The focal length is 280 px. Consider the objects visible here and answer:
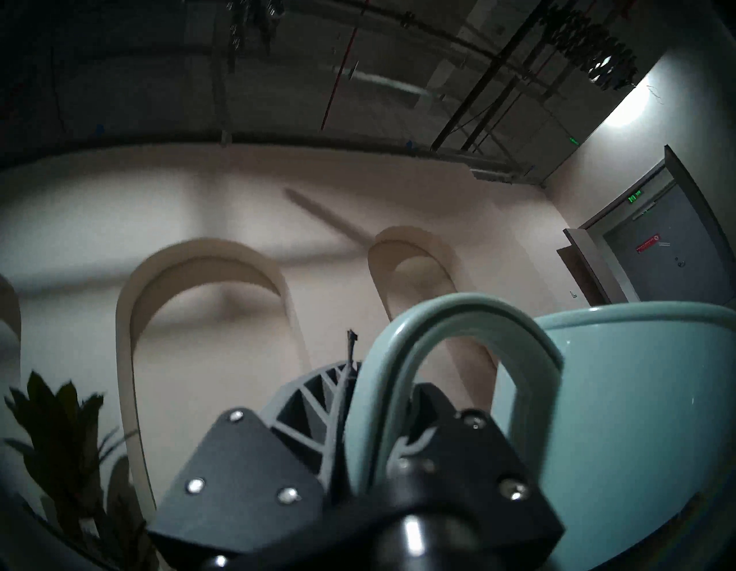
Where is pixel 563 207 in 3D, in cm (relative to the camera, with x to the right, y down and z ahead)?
(286.9, -107.8, 363.9)

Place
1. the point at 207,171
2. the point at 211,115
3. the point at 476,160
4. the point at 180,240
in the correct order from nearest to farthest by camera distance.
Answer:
the point at 180,240
the point at 207,171
the point at 211,115
the point at 476,160

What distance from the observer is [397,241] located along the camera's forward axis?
84.69 inches

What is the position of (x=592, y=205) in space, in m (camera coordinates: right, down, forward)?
(3.068, -1.029, 3.291)

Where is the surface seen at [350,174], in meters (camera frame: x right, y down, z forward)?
(-0.080, -0.821, 2.072)

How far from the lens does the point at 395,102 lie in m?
2.685

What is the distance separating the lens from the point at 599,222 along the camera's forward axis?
4439mm

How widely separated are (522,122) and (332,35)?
3152 mm

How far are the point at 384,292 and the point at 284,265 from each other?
2.323 feet

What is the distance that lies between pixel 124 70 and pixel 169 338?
161.9 centimetres

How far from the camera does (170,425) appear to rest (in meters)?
1.101

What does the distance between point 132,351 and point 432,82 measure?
10.681 ft

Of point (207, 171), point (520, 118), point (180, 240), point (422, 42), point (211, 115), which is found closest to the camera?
point (180, 240)

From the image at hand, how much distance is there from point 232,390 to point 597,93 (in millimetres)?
5185

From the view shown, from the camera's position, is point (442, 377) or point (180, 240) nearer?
point (180, 240)

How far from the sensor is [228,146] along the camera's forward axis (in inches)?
70.02

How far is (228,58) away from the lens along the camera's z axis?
1543mm

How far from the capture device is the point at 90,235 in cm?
116.5

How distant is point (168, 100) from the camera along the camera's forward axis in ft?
5.205

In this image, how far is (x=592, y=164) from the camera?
10.456 feet

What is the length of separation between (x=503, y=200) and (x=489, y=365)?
2177 millimetres

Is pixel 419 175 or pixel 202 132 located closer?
pixel 202 132

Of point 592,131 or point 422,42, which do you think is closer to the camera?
point 422,42
